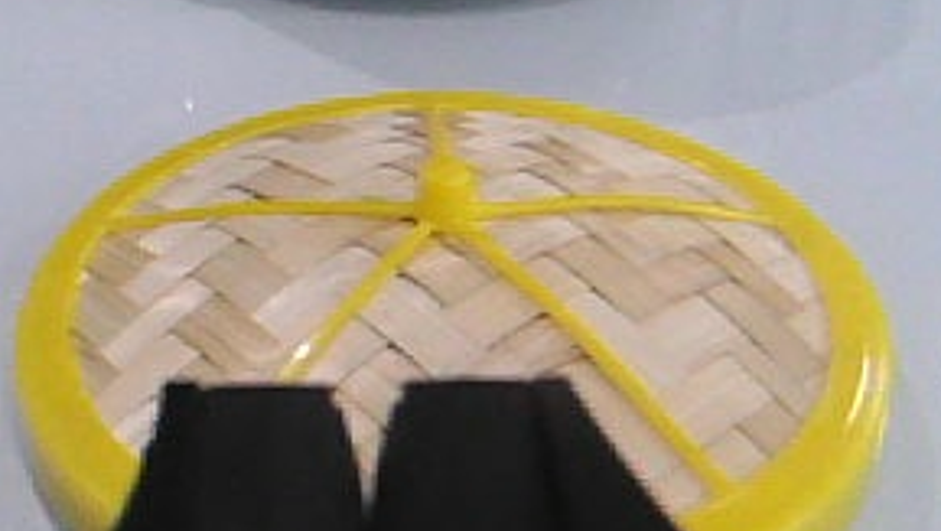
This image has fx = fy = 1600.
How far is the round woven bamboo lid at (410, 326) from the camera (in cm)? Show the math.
True size ~ 21.4 cm
Endpoints: (30, 295), (886, 366)
Size in pixels = sqrt((886 - 30)**2 + (366 - 295)**2) = 859 px
Depth = focal length * true size / size in pixels = 1600 * 21.4 / 859 = 39.9 cm
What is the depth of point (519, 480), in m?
0.10
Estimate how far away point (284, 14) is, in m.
0.62
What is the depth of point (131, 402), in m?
0.37
